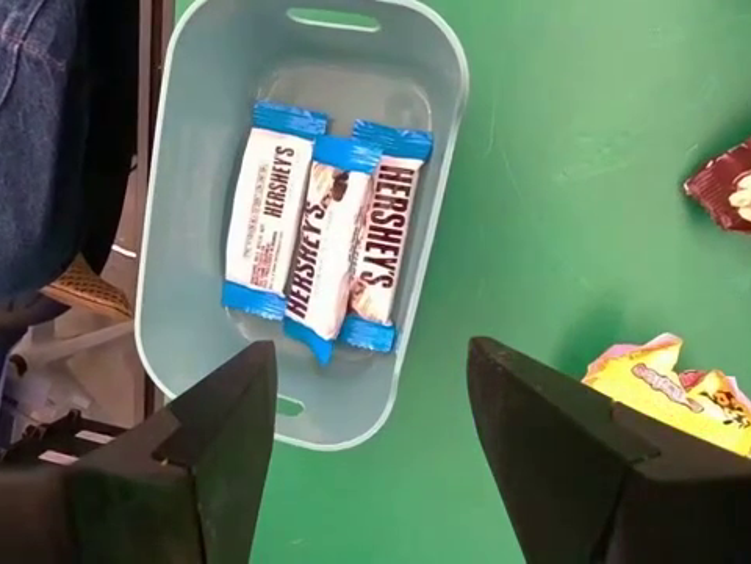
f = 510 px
Operator: Tell me if the candy bar at (288, 126) is wider than 0.5 inches.
Robot: Yes
